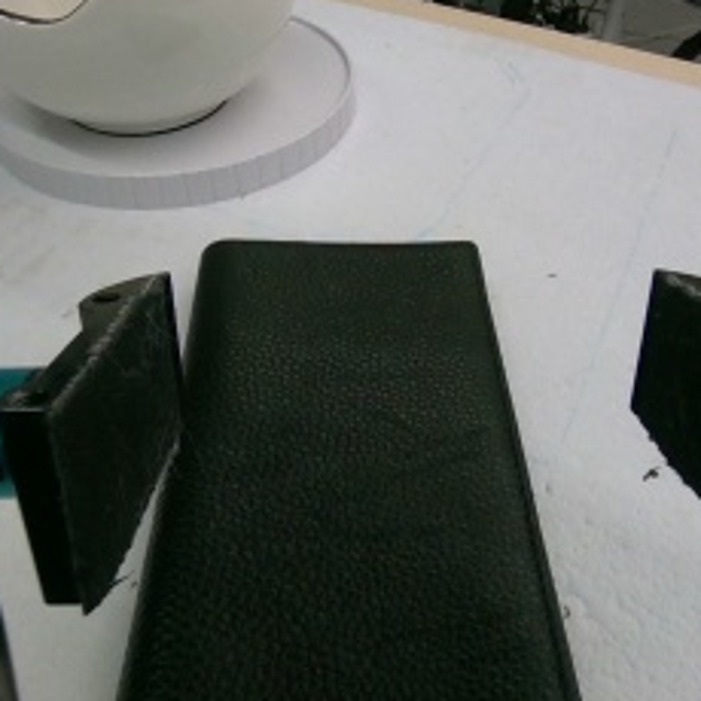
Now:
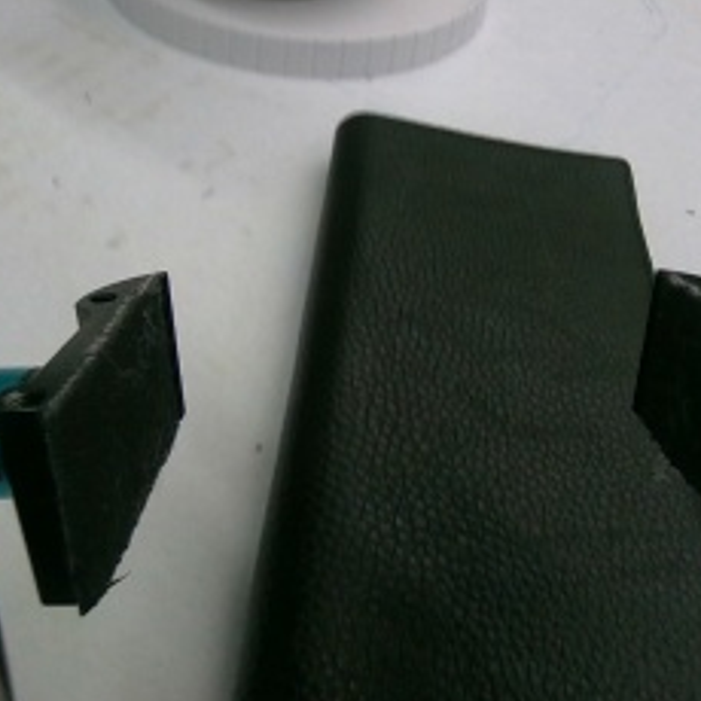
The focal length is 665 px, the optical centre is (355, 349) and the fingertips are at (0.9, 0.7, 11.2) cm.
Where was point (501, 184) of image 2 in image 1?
[352, 287]
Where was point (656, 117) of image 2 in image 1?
[519, 185]
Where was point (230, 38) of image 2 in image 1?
[106, 183]
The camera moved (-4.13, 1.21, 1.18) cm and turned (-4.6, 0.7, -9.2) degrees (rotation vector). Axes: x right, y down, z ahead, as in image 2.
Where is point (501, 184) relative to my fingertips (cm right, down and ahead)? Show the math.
Match in image 1: (352, 287)
Lens distortion: small
With the camera's turn undone = (352, 287) rotated by (4.6, -0.7, 9.2) degrees = (358, 233)
Parallax in x = 358 - 501 = -143 px
Pixels from centre = 358 - 355 = 3 px
Depth = (focal length · move right - pixels from centre · move ahead) / parallax = (665 · (-4.13) - 3 · 1.18) / (-143) = (-2746.45 - 3.54) / (-143) = -2749.99 / (-143) = 19.2 cm
Right of the camera = (x - centre x) · depth / focal length = (501 - 355) · 19.2 / 665 = 4.2 cm
Down from the camera = (y - centre y) · depth / focal length = (184 - 349) · 19.2 / 665 = -4.8 cm
From the fingertips = (right, down, depth) - fingertips = (4.2, -4.8, 19.2) - (0.9, 0.7, 11.2) = (3.3, -5.5, 8.0) cm
Between the fingers? no
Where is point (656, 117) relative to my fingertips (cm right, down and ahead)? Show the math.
Match in image 1: (519, 185)
Lens distortion: small
With the camera's turn undone = (519, 185) rotated by (4.6, -0.7, 9.2) degrees = (543, 156)
Parallax in x = 543 - 656 = -113 px
Pixels from centre = 543 - 355 = 188 px
Depth = (focal length · move right - pixels from centre · move ahead) / parallax = (665 · (-4.13) - 188 · 1.18) / (-113) = (-2746.45 - 221.84) / (-113) = -2968.29 / (-113) = 26.3 cm
Right of the camera ≈ 12.0 cm
Down from the camera ≈ -9.3 cm
From the fingertips = (right, down, depth) - fingertips = (12.0, -9.3, 26.3) - (0.9, 0.7, 11.2) = (11.1, -10.0, 15.1) cm
Between the fingers? no
